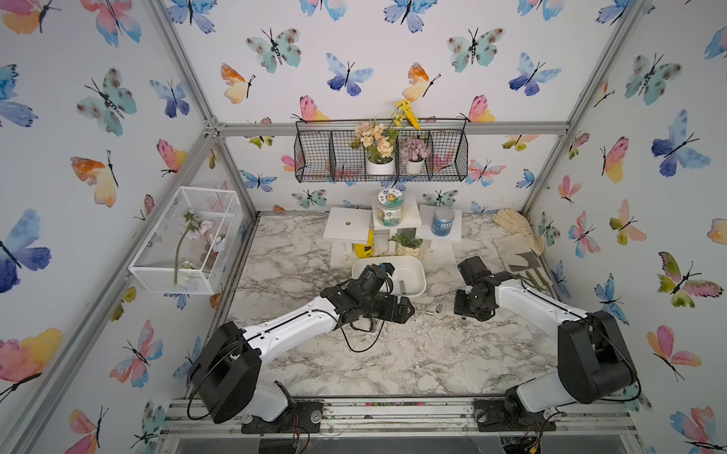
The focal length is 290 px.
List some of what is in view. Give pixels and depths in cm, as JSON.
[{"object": "aluminium base rail", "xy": [457, 413], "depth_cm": 76.7}, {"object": "yellow bottle", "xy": [367, 251], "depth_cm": 102.7}, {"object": "beige work glove", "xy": [512, 219], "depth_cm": 120.5}, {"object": "white display stand", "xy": [350, 232], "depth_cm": 96.4}, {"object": "grey patterned work glove", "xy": [515, 250], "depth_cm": 110.7}, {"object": "white storage box", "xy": [409, 275], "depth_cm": 104.4}]
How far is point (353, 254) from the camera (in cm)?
107.9
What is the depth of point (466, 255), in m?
1.098
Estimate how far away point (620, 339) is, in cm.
45.7
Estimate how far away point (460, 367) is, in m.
0.841
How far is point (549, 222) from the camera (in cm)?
111.2
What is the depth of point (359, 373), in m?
0.828
